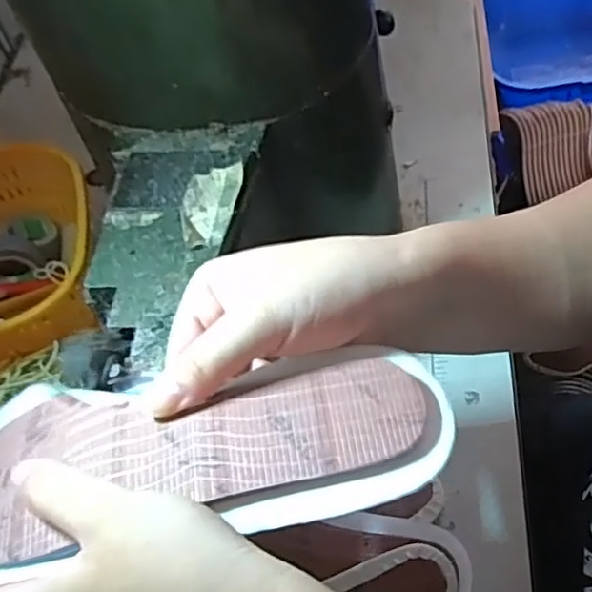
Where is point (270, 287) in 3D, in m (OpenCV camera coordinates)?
(-0.008, -0.001, 0.281)

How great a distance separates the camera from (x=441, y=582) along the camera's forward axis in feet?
1.149

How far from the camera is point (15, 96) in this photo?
787 millimetres

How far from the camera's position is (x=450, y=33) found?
75.5cm

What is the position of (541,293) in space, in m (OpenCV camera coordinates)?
(0.133, -0.001, 0.320)

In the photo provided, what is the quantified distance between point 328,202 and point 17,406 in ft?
1.274

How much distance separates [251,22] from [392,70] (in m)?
0.386

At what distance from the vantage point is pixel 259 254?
0.301 metres

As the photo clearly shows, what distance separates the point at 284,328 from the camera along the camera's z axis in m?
0.272

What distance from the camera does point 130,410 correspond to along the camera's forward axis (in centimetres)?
28.5

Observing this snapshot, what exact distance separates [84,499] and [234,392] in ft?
0.242

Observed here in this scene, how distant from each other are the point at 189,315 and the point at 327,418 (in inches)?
3.15

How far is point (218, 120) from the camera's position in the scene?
0.406 metres

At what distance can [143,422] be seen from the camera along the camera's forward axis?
0.279 meters

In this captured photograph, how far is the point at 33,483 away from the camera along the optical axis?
256 millimetres

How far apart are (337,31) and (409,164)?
0.845 ft

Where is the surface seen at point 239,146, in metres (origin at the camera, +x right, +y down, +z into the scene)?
(-0.026, -0.080, 0.398)
